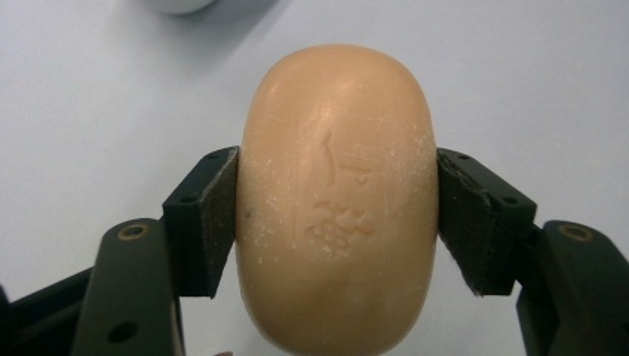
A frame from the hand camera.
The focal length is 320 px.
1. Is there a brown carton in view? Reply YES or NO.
NO.
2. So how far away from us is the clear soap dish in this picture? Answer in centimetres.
I don't see any clear soap dish in this image.
3. Locate the soap bar with one point.
x=337, y=196
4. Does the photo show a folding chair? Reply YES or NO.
NO.
